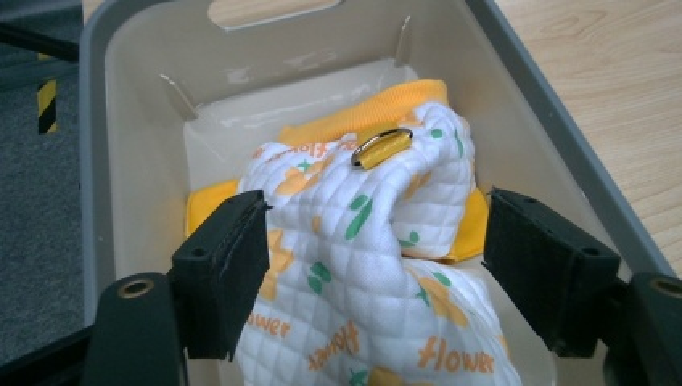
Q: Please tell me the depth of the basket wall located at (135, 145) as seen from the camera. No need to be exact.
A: about 0.17 m
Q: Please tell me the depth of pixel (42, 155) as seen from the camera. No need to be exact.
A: about 0.92 m
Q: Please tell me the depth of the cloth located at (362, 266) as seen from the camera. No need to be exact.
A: about 0.10 m
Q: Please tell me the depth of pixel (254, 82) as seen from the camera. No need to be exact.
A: about 0.24 m
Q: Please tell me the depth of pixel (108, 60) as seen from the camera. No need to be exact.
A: about 0.17 m
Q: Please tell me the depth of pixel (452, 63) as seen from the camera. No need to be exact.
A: about 0.21 m
